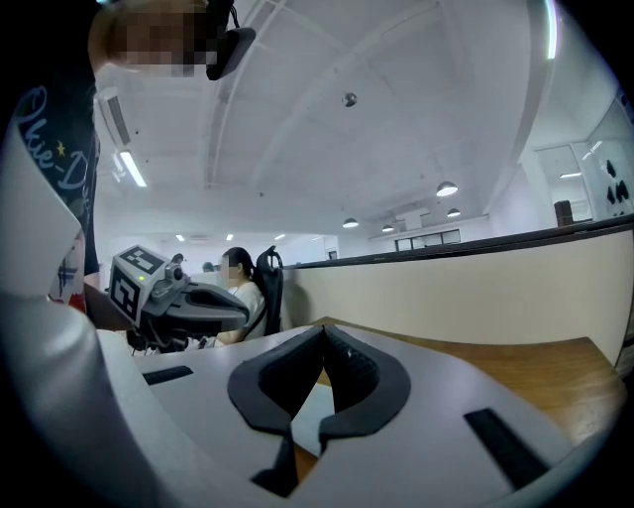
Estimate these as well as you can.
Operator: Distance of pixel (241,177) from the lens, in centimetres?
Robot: roughly 342.5 cm
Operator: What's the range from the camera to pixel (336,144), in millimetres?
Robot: roughly 2808 mm
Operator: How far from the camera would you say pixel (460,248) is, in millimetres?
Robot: roughly 329 mm
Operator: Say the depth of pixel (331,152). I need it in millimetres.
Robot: roughly 3028 mm
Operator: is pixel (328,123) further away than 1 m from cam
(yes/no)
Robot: yes
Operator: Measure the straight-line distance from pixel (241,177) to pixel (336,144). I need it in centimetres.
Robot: roughly 254.4 cm
